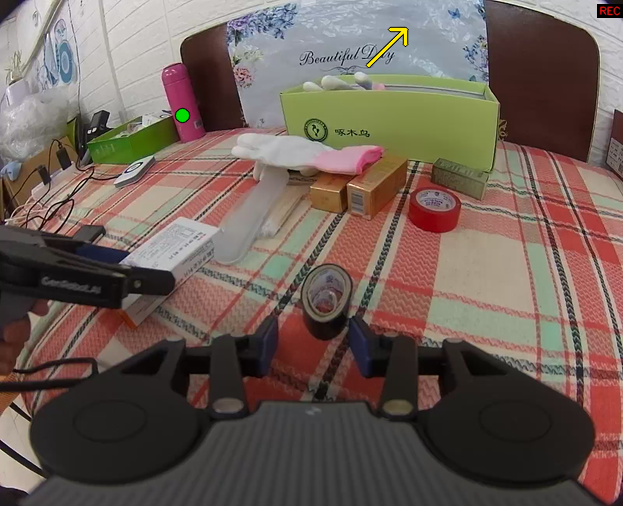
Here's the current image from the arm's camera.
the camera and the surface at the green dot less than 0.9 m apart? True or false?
True.

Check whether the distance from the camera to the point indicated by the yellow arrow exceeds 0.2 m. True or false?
True.

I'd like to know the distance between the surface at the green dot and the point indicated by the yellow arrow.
0.50 m.

